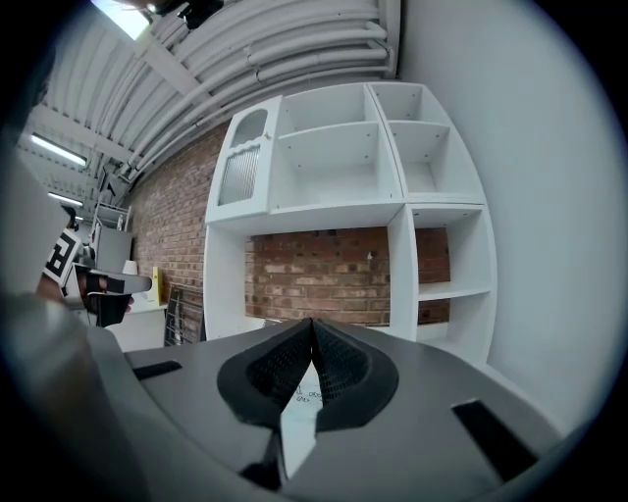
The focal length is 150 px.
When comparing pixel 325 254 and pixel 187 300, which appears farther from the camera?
pixel 187 300

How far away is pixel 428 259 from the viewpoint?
1.914 ft

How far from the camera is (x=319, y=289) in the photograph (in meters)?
0.695

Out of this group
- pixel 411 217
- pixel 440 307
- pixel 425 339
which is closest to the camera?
pixel 411 217

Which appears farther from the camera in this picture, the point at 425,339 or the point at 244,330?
the point at 244,330

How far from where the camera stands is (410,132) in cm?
41.4

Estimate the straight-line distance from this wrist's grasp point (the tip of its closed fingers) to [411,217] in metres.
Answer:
0.388

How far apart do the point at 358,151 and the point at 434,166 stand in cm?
35.8

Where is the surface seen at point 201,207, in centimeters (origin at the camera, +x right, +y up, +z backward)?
(-87.1, 32.2, -98.0)

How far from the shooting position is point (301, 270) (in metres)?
0.727

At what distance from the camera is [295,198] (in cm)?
67.8

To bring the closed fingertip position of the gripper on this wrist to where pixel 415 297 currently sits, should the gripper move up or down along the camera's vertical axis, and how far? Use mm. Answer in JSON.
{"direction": "down", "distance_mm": 72}

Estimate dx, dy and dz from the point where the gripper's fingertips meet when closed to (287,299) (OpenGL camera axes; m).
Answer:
(-0.119, -0.209, -0.618)

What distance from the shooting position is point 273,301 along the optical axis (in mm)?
742

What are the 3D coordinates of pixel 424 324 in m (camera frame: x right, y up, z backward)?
(0.522, -0.355, -0.551)

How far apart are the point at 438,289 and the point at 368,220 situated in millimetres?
327

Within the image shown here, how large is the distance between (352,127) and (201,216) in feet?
3.747

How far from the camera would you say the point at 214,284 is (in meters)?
0.533

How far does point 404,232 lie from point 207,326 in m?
0.766

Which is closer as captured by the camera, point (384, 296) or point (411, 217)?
point (411, 217)

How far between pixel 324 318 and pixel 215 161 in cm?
145.0

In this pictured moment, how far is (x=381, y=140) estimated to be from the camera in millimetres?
428

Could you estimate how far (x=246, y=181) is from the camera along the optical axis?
1.587 feet

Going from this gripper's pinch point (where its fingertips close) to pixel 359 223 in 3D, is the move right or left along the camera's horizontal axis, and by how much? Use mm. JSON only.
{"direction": "right", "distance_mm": 189}

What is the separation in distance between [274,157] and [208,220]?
13.77 inches

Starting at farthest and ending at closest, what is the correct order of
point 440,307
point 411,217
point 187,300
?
point 187,300, point 440,307, point 411,217

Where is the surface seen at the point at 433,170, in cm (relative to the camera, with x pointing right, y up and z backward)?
(55.2, 35.9, -52.0)
